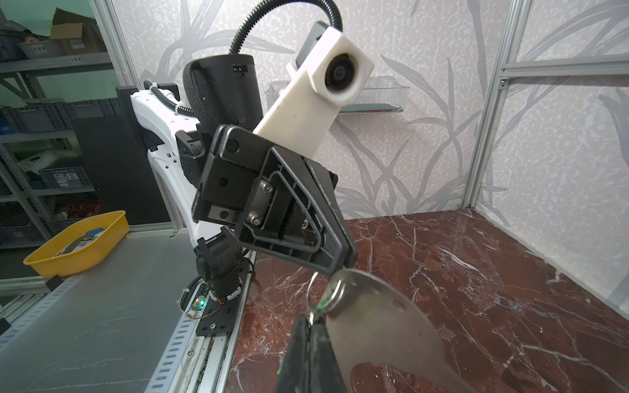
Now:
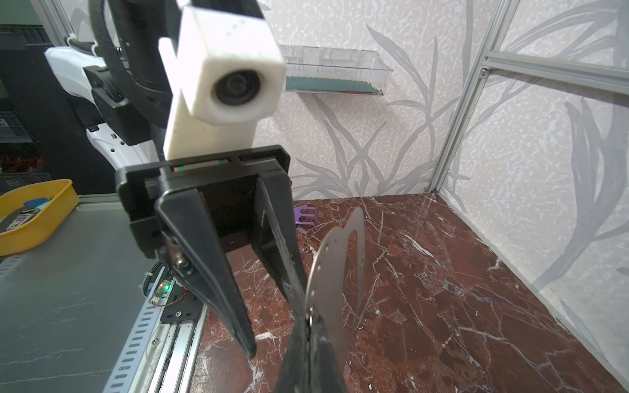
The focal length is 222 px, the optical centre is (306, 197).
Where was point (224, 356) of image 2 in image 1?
[257, 370]
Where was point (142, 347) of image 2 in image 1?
[179, 358]
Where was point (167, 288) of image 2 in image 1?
[202, 303]
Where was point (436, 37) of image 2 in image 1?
[449, 58]
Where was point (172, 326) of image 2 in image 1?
[206, 339]
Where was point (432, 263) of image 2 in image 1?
[478, 277]
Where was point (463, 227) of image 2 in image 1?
[508, 240]
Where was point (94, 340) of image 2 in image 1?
[135, 351]
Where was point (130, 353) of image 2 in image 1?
[166, 364]
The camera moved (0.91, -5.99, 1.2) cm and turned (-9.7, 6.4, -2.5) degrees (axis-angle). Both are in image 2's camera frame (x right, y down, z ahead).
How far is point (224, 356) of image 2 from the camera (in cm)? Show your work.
In image 1: (257, 370)
Lens distortion: small, but non-square pixels can throw off triangulation
Estimated depth ≈ 38.8 cm
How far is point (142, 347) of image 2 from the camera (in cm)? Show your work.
In image 1: (179, 358)
Lens distortion: small, but non-square pixels can throw off triangulation
Estimated depth ≈ 39.4 cm
